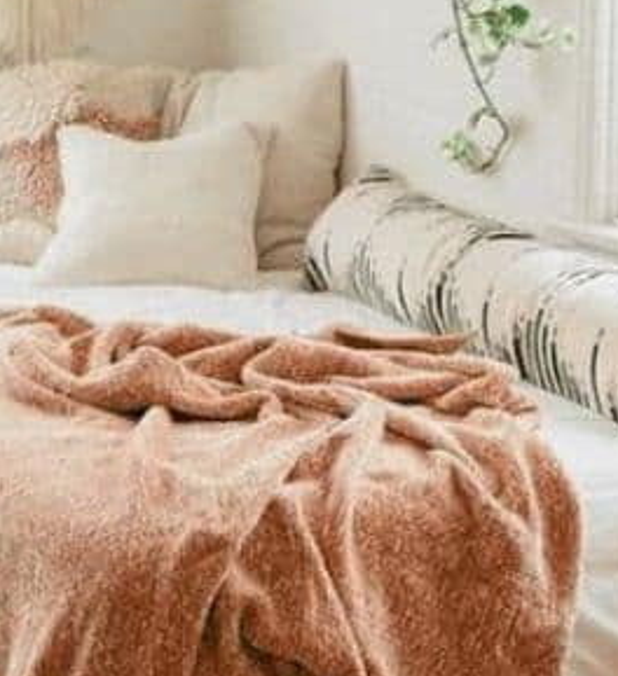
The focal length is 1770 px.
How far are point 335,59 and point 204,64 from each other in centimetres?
57

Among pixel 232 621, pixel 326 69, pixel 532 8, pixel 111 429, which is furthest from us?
pixel 326 69

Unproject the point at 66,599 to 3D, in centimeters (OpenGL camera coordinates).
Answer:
(-28, -30, -203)

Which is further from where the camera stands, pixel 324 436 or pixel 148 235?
pixel 148 235

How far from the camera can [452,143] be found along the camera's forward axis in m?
3.32

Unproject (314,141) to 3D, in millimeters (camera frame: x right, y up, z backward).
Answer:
(13, 419, -3768)

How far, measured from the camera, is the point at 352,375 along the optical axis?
260 centimetres

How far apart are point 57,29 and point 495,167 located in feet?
4.09

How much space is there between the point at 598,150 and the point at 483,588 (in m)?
1.14

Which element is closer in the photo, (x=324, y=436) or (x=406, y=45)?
(x=324, y=436)

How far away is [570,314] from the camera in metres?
2.71

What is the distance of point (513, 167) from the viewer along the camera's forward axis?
3259 mm

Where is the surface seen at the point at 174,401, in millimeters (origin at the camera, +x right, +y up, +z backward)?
(-187, -88, -2469)

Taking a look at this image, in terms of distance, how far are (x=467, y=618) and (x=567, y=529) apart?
189 millimetres

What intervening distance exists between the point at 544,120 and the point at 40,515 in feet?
4.54

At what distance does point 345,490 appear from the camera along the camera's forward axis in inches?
84.1

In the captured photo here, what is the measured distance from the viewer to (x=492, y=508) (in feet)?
7.07

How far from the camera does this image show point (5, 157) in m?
3.75

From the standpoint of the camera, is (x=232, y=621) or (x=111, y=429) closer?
(x=232, y=621)

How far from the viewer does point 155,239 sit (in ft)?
11.5

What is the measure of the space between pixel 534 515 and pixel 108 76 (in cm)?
202

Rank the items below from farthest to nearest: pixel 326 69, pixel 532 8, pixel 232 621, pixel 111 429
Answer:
pixel 326 69
pixel 532 8
pixel 111 429
pixel 232 621

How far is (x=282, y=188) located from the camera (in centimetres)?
375
